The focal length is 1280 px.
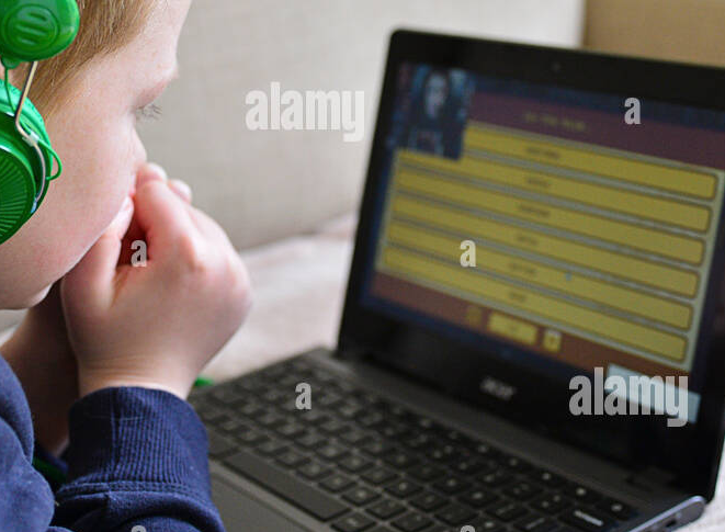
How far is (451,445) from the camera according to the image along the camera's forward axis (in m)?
0.89

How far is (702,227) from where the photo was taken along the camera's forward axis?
828mm

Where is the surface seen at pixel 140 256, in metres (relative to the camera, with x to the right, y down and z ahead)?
(-0.14, -0.01, 0.82)

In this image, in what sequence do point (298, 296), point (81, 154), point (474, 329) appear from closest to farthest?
1. point (81, 154)
2. point (474, 329)
3. point (298, 296)

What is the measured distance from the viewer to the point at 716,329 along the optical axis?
81 centimetres

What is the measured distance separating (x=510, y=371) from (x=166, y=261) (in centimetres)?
27

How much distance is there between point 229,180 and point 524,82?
1.31ft

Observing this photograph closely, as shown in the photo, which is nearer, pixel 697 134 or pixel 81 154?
pixel 81 154

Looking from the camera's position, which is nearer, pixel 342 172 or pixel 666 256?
pixel 666 256

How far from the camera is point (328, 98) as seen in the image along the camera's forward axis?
132 centimetres

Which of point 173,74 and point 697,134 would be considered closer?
point 173,74

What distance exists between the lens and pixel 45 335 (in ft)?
2.90

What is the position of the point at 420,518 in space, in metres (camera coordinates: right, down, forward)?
(0.03, 0.15, 0.79)

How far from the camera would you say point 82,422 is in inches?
29.2

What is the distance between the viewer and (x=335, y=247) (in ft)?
4.40

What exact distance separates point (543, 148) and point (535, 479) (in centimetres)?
24

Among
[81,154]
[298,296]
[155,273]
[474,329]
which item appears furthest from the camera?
[298,296]

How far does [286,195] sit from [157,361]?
21.8 inches

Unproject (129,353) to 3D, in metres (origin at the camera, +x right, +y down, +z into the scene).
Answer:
(-0.14, 0.05, 0.77)

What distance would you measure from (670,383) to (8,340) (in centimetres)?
46

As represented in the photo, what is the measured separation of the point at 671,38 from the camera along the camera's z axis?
156cm

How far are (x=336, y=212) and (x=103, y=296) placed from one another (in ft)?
2.01

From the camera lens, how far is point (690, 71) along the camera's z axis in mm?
841
